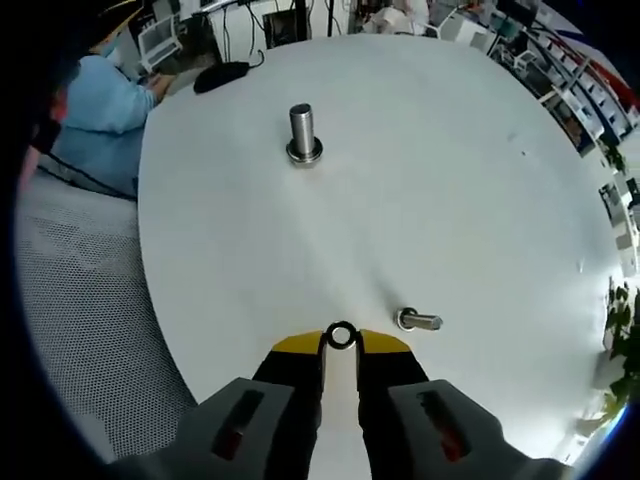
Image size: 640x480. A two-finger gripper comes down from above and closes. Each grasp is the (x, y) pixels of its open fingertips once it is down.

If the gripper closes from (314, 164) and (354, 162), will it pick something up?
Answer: No

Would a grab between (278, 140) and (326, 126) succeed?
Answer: Yes

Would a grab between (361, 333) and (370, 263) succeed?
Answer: No

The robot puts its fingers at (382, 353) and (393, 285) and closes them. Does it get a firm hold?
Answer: No

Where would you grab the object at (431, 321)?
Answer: [[405, 340], [430, 299]]

